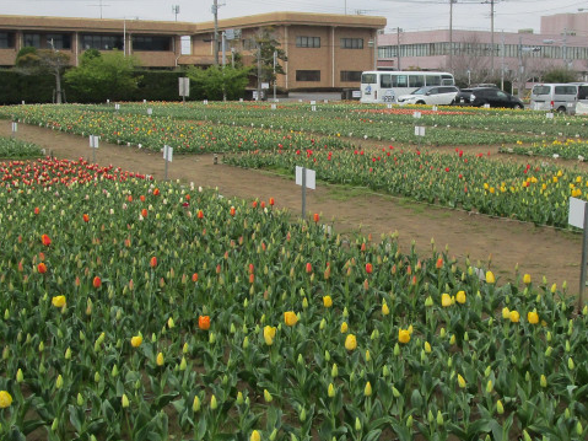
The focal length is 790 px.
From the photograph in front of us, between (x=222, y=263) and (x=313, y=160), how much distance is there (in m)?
8.74

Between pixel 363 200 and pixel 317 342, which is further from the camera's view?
pixel 363 200

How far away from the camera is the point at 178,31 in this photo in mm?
76387

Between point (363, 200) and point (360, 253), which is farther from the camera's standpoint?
point (363, 200)

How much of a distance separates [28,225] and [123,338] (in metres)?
3.55

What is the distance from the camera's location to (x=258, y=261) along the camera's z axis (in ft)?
21.3

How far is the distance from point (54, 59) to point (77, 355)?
49.4m

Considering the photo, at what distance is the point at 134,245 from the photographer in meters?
7.20

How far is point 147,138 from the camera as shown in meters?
19.6

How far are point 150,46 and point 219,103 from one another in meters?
34.3

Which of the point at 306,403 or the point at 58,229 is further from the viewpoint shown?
the point at 58,229

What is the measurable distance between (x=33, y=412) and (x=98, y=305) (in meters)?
1.18

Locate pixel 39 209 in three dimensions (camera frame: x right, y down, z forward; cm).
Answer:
(-274, -13, 893)

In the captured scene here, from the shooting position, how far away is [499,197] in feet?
32.9

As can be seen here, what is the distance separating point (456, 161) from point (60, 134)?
14243 mm

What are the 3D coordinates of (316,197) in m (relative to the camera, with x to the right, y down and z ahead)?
(0.35, -0.36, 11.84)

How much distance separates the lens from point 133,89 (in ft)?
173

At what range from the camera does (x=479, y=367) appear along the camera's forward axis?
4.29 meters

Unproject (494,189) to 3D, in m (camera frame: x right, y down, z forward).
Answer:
(2.72, -0.42, 10.48)

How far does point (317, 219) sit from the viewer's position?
25.3ft

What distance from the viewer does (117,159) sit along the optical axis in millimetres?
17447

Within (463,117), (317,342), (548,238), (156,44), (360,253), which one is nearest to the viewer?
(317,342)

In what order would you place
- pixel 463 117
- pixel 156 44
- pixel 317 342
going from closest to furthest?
pixel 317 342
pixel 463 117
pixel 156 44
